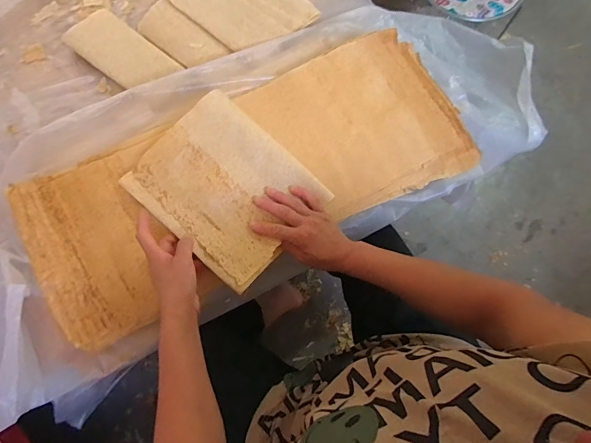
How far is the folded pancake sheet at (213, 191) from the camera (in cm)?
59.9
